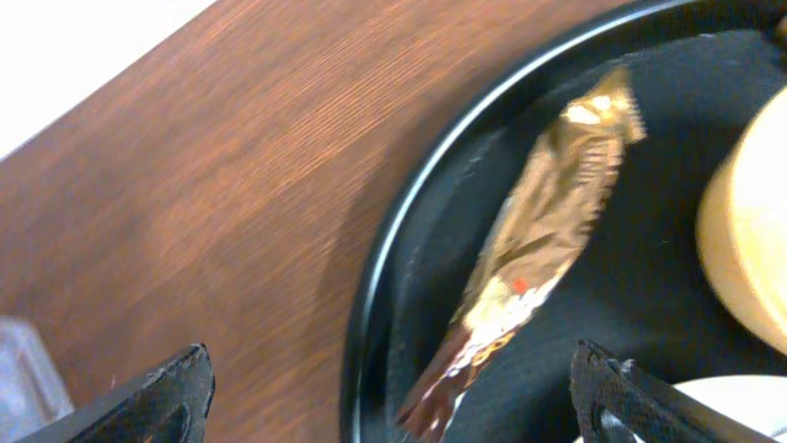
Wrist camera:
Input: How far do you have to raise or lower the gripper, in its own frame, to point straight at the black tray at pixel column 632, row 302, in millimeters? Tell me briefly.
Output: Move the gripper 36 mm down.
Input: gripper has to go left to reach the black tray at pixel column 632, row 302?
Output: no
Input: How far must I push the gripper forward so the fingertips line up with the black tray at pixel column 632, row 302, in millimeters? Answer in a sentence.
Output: Ignoring sideways offset, the black tray at pixel column 632, row 302 is ahead of the fingertips along the gripper's axis by 71 mm.
